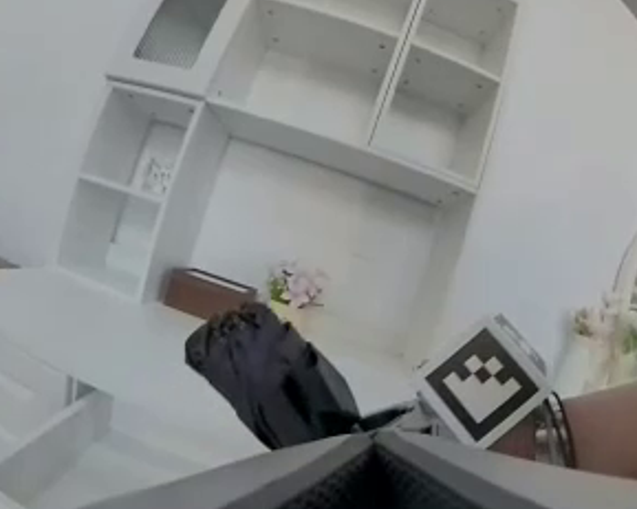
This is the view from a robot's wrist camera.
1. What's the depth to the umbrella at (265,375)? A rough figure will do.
Approx. 24 centimeters.
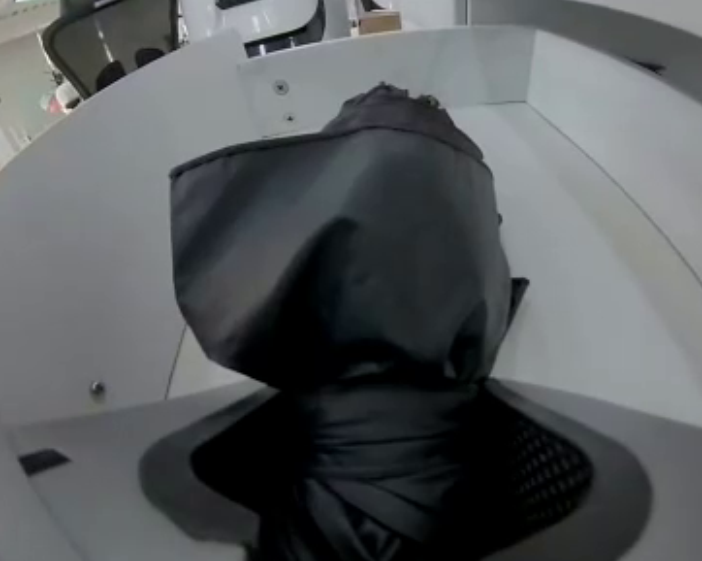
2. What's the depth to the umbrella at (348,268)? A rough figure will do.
Approx. 8 centimeters.
